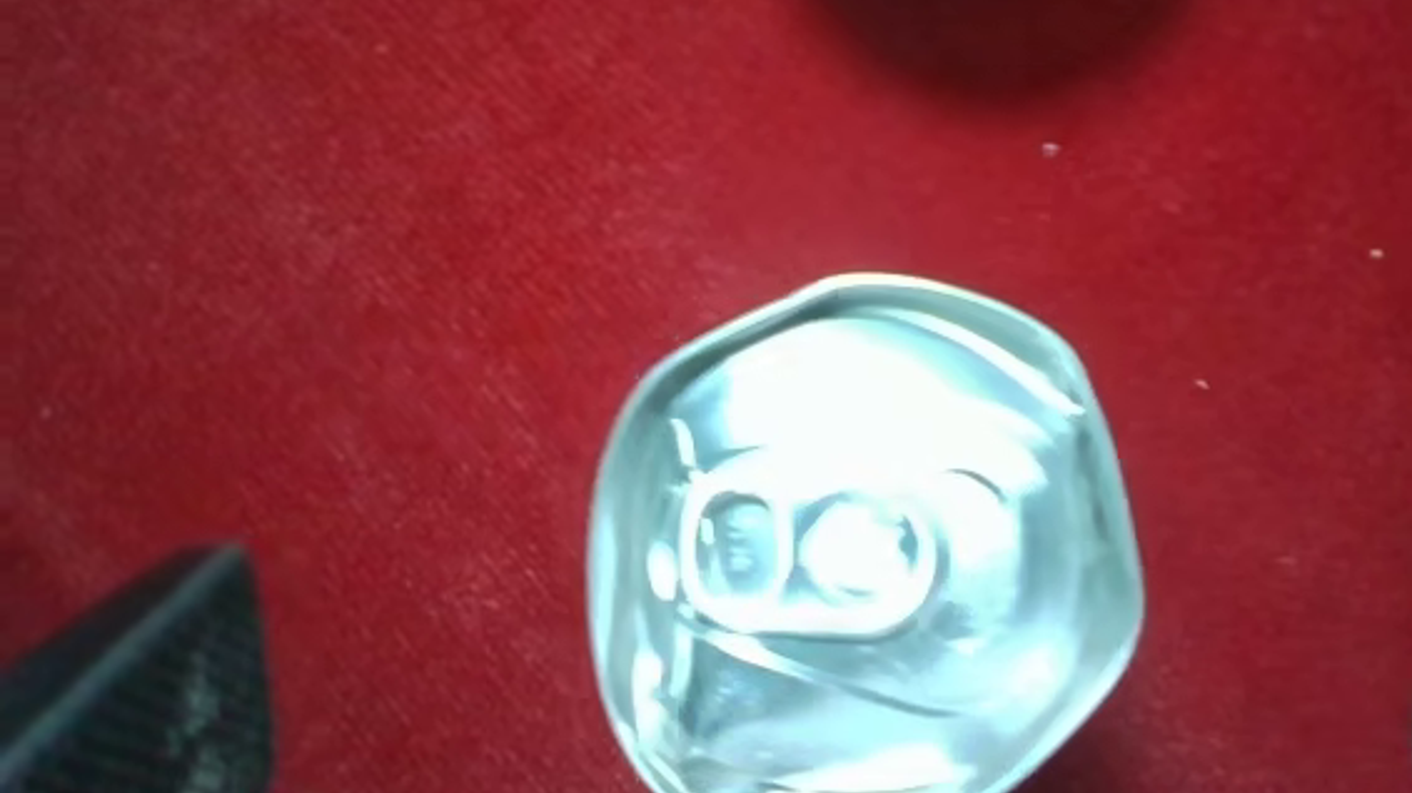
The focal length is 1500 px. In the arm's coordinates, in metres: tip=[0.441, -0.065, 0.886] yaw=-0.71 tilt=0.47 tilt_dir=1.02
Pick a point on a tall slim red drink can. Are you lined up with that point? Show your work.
Tall slim red drink can: at (861, 587)
Spot straight below the gripper: (861, 614)
Offset right in the image ≈ 0.000 m
Offset up in the image ≈ 0.003 m
Image right, in the arm's axes = (cos(yaw), sin(yaw)) = (cos(-0.71), sin(-0.71)) = (0.758, -0.652)
Image up, in the arm's axes = (-sin(yaw), cos(yaw)) = (0.652, 0.758)
Move = offset right · image right + offset up · image up = 0.000 · (0.758, -0.652) + 0.003 · (0.652, 0.758) = (0.002, 0.002) m
New position = tip + move = (0.441, -0.065) + (0.002, 0.002) = (0.443, -0.063) m
Distance to move = √(0.002² + 0.002²) = 0.003 m
Lined up (within 0.02 m)? 0.003 < 0.02, so yes
